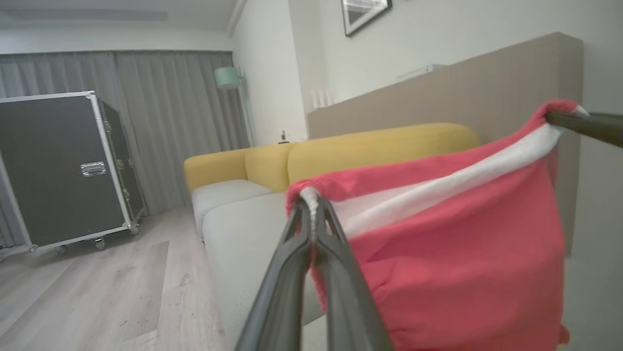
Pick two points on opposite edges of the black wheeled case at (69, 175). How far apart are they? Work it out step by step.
Actual size ≈ 116.5 cm
Edge pixels: (65, 93), (74, 242)
Apparent size = √((74 - 65)² + (242 - 93)²) = 149 px
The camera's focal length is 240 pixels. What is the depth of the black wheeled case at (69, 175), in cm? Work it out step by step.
Depth = focal length · actual size / apparent size = 240 · 116.5 / 149 = 187.7 cm
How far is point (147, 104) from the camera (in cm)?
289.2
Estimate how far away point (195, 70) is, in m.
3.12
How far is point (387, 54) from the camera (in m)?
1.42
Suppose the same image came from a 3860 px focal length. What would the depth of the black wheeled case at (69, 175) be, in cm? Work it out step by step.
Depth = focal length · actual size / apparent size = 3860 · 116.5 / 149 = 3018.1 cm
